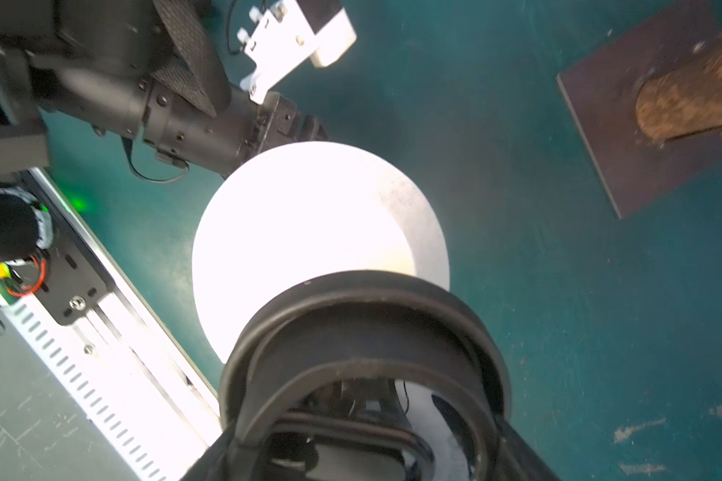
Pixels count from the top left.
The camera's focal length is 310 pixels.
[INFO] measured fingertip distance to the dark base plate @ x=641, y=168: 14.6 inches
